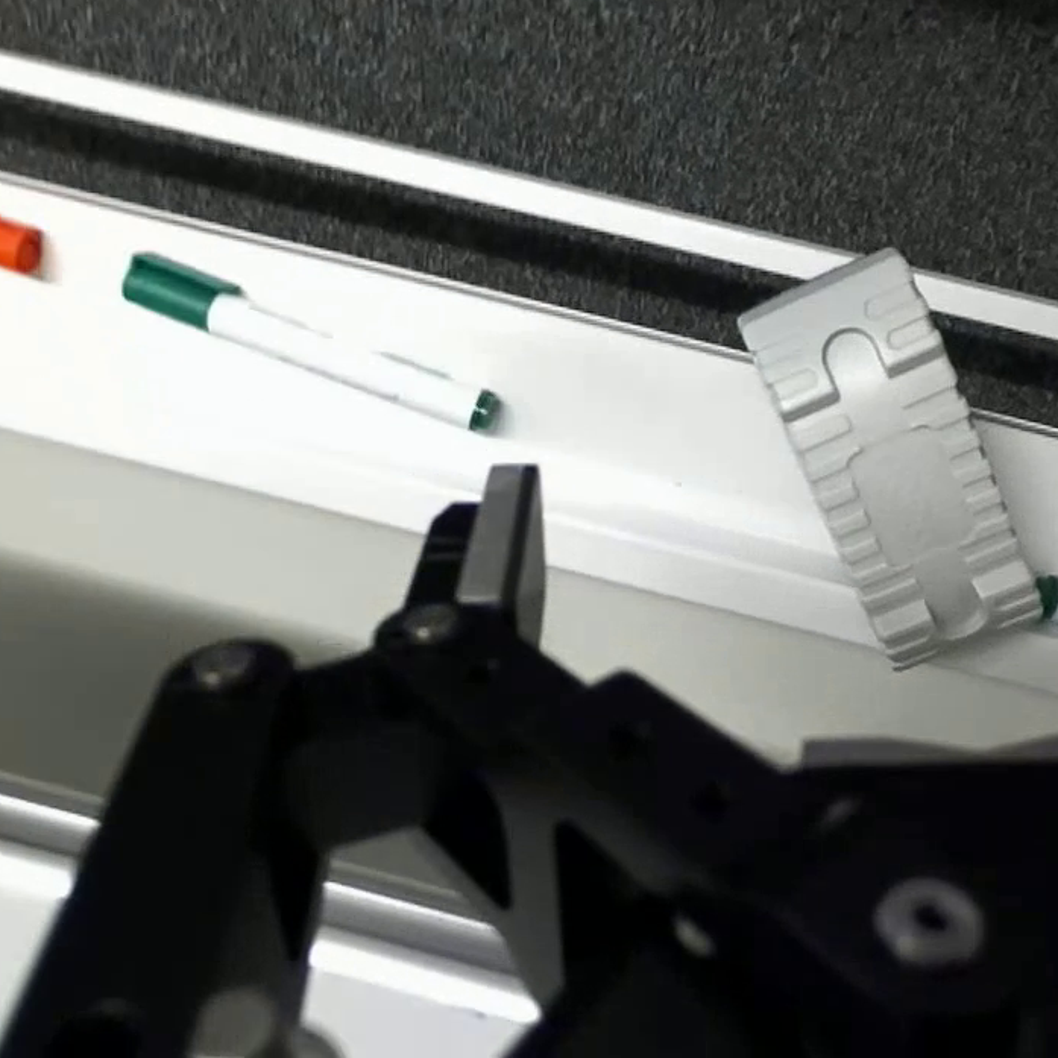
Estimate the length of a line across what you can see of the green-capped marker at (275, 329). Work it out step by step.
True size ≈ 13.6 cm
Edges: (128, 272), (499, 416)
Size in pixels = sqrt((499 - 128)^2 + (416 - 272)^2) = 398 px
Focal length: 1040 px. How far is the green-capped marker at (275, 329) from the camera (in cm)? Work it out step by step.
Depth = focal length * true size / size in pixels = 1040 * 13.6 / 398 = 35.5 cm
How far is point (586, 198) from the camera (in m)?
0.859
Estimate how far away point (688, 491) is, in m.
0.368
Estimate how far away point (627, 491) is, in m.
0.372
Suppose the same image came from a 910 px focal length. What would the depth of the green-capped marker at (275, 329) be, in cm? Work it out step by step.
Depth = focal length * true size / size in pixels = 910 * 13.6 / 398 = 31.1 cm
